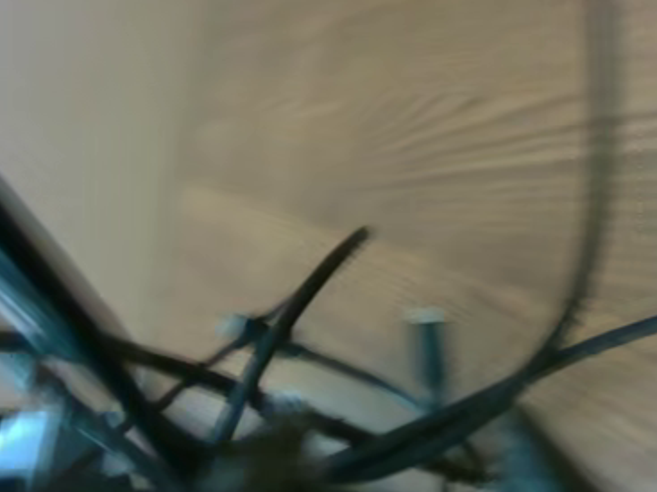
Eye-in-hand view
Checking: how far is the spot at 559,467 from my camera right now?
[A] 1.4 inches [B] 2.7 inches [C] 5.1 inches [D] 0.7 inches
[B]
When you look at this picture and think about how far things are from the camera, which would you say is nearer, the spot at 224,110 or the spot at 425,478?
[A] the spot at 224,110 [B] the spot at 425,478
[B]
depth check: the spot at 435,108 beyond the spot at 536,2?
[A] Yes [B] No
[A]
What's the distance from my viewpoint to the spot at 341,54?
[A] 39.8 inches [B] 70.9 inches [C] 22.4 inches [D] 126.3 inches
[C]
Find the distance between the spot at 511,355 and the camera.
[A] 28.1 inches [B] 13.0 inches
[B]
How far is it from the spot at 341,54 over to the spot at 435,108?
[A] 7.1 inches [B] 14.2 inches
[A]
